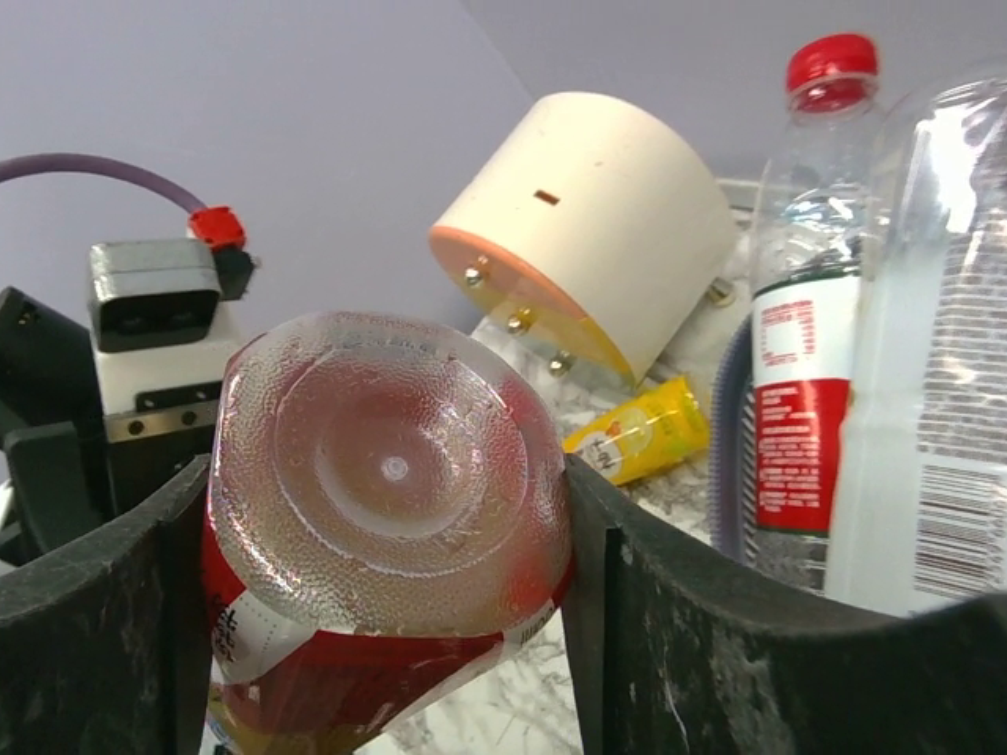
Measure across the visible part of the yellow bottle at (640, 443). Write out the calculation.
Real span: about 6.4 cm
Edges: (621, 406), (655, 472)
Span in pixels = sqrt((655 - 621)^2 + (472 - 406)^2) = 74 px
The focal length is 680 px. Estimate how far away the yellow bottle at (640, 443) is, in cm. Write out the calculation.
Distance = focal length * real span / span in pixels = 680 * 6.4 / 74 = 58.8 cm
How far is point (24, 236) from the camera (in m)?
0.676
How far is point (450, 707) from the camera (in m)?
0.643
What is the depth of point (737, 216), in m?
0.733
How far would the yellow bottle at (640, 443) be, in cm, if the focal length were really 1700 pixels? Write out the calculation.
Distance = focal length * real span / span in pixels = 1700 * 6.4 / 74 = 147.0 cm
